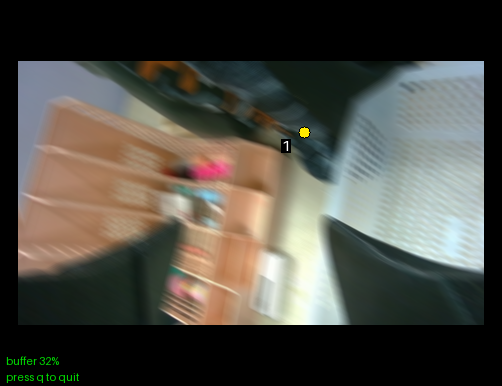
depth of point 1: 28.1 centimeters.
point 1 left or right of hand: Right.
